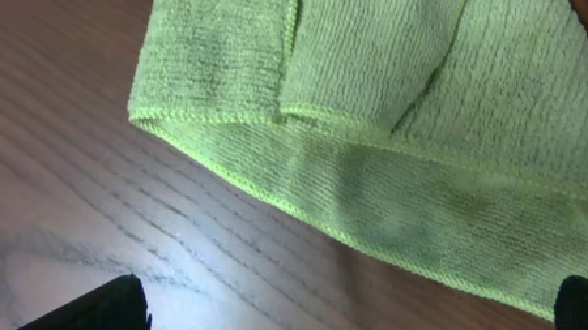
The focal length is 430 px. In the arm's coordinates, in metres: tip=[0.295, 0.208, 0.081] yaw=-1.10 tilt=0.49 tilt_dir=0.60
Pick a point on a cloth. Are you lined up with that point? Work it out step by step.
Cloth: at (373, 73)
Going straight down, the gripper lands at: (358, 253)
Gap right in the image: about 0.006 m
Gap up in the image: about 0.069 m
Image right, in the arm's axes = (cos(yaw), sin(yaw)) = (cos(-1.10), sin(-1.10)) = (0.454, -0.891)
Image up, in the arm's axes = (-sin(yaw), cos(yaw)) = (0.891, 0.454)
Move = gap right * image right + gap up * image up = 0.006 * (0.454, -0.891) + 0.069 * (0.891, 0.454) = (0.064, 0.026) m
Goal = tip + move = (0.295, 0.208) + (0.064, 0.026) = (0.359, 0.234) m
Distance to move = sqrt(0.064^2 + 0.026^2) = 0.069 m
Lined up (within 0.02 m)? 0.069 >= 0.02, so no
